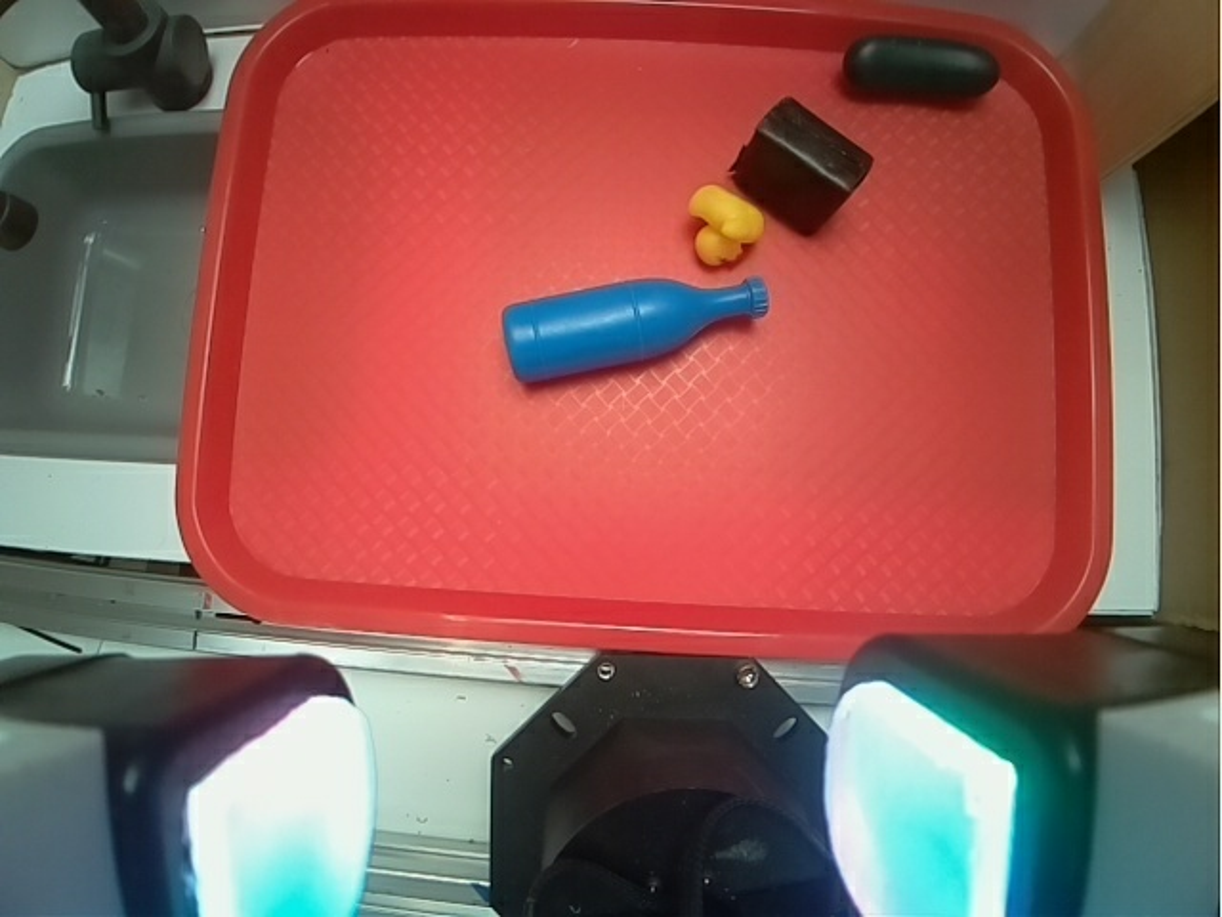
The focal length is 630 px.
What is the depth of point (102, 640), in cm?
33.0
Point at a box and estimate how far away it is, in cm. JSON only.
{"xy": [806, 165], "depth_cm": 28.3}
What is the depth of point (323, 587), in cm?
30.6
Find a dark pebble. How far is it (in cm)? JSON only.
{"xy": [919, 71], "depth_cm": 30.3}
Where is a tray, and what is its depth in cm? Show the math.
Location: (631, 516)
Opposite edges: (195, 331), (1106, 331)
Size in the image = 1106 − 195 = 911 px
Real size ≈ 45.4 cm
Depth = focal length × real size / size in the image = 630 × 45.4 / 911 = 31.4 cm
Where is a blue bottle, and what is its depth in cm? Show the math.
Location: (627, 325)
Opposite edges: (506, 348), (768, 293)
Size in the image = √((768 − 506)² + (348 − 293)²) = 268 px
Real size ≈ 12.6 cm
Depth = focal length × real size / size in the image = 630 × 12.6 / 268 = 29.6 cm
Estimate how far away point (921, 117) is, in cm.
32.0
